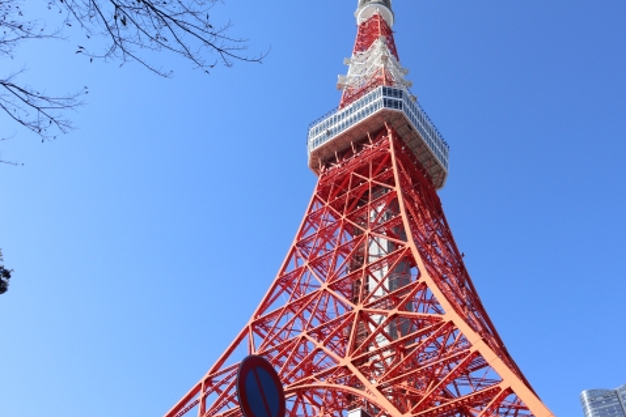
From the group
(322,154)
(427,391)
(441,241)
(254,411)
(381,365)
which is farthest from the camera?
(322,154)

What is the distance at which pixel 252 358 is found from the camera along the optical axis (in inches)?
173

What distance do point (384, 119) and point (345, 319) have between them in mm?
10387

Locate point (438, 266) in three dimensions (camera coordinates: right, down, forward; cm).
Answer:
(426, 196, 2072)

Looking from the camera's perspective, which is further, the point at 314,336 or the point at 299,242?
the point at 299,242

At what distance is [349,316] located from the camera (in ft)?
59.5

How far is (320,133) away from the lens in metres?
27.4

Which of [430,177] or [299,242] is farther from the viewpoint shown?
[430,177]

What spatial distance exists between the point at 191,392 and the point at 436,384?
7845 mm

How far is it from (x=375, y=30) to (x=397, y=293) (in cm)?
1917

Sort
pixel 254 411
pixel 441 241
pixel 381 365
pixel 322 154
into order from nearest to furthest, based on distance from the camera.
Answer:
pixel 254 411, pixel 381 365, pixel 441 241, pixel 322 154

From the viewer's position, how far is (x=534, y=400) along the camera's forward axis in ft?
40.6

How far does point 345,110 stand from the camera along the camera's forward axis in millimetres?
26930

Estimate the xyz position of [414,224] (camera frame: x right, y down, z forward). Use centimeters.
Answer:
(379, 59, 2277)

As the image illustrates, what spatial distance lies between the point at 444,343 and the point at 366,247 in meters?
5.62

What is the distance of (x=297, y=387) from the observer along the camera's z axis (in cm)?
1674

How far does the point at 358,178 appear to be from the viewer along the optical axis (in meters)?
25.2

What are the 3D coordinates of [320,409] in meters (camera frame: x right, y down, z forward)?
(0.21, 5.79, 17.61)

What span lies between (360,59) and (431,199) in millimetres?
9623

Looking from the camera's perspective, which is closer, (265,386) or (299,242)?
(265,386)

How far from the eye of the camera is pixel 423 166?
2696 cm

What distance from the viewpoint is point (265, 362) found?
453cm

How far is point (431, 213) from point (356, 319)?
858cm
